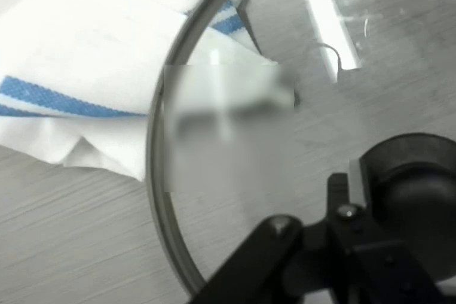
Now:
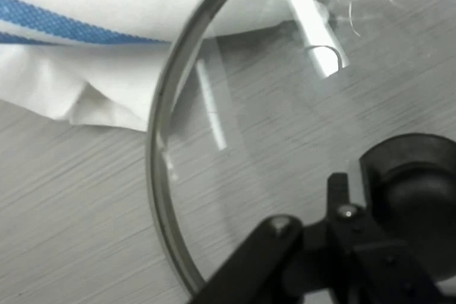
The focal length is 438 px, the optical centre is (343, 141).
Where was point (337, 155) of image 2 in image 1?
[290, 205]
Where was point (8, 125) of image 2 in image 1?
[2, 158]
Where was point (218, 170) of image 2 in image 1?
[189, 209]
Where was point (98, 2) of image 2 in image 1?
[104, 87]
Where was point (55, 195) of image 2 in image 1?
[41, 220]
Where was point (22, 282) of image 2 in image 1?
[3, 291]
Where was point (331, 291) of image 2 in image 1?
on the gripper
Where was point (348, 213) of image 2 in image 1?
on the gripper
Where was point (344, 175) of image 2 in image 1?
on the gripper
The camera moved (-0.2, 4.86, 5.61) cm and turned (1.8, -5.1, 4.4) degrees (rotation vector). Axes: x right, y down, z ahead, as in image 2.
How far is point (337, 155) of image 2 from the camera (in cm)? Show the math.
Match in image 1: (290, 205)
Lens distortion: small
Corrected for the turn = (290, 205) rotated by (-1.8, 5.1, -4.4) degrees = (335, 221)
Disparity in y = 221 - 155 = 66 px
Pixels from centre = 221 - 141 = 80 px
Depth = (focal length * move down - pixels from centre * move ahead) / disparity = (438 * 4.86 - 80 * 5.61) / 66 = (2128.68 - 448.8) / 66 = 1679.88 / 66 = 25.5 cm
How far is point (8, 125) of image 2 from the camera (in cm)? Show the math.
Match in image 1: (2, 158)
Lens distortion: small
Corrected for the turn = (2, 158) rotated by (-1.8, 5.1, -4.4) degrees = (63, 193)
Disparity in y = 193 - 125 = 68 px
Pixels from centre = 193 - 141 = 52 px
Depth = (focal length * move down - pixels from centre * move ahead) / disparity = (438 * 4.86 - 52 * 5.61) / 68 = (2128.68 - 291.72) / 68 = 1836.96 / 68 = 27.0 cm
